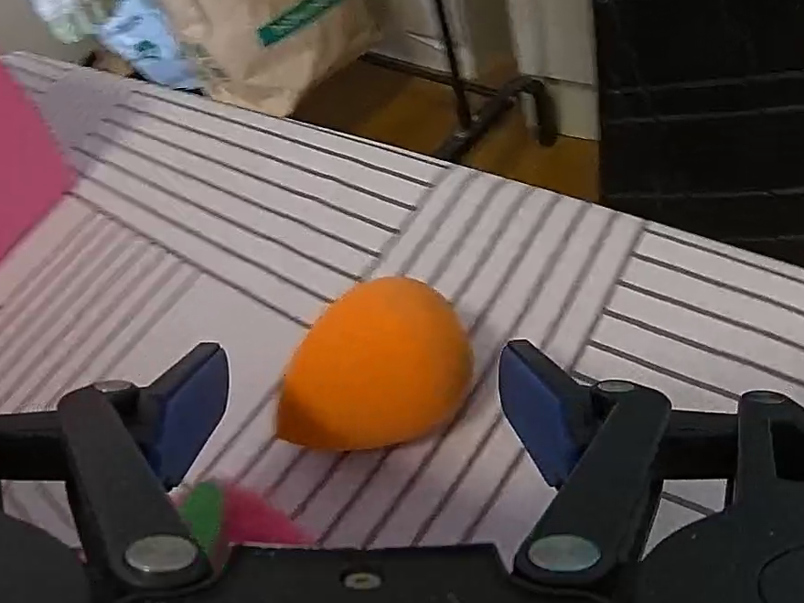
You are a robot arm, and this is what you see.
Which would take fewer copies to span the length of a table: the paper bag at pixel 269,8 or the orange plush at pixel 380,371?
the paper bag

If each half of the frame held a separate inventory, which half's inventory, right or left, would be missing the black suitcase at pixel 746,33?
left

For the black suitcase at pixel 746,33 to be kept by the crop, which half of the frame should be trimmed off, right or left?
left

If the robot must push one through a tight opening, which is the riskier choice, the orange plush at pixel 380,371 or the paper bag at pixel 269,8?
the paper bag

